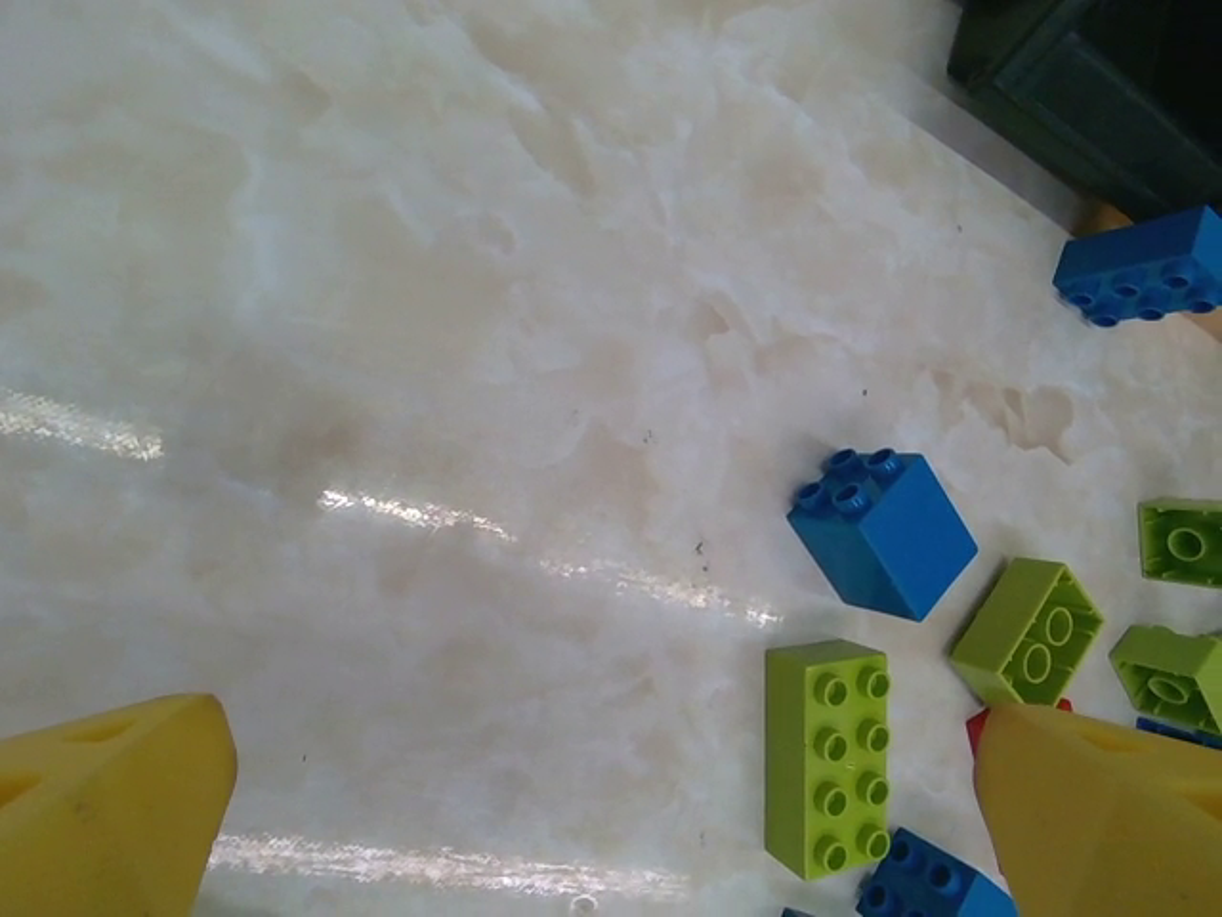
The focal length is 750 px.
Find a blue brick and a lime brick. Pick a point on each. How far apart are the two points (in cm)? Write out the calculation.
Blue brick: pixel (881, 526), depth ≈ 21.0 cm
Lime brick: pixel (825, 688), depth ≈ 21.4 cm
Offset in the image plane ≈ 4.9 cm
Depth offset = 21.4 - 21.0 = 0.4 cm
Straight-line distance = √(offset in the image plane² + depth offset²) = √(4.9² + 0.4²) = 4.9 cm
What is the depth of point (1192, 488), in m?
0.324
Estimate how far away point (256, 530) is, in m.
0.173
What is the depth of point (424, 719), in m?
0.190
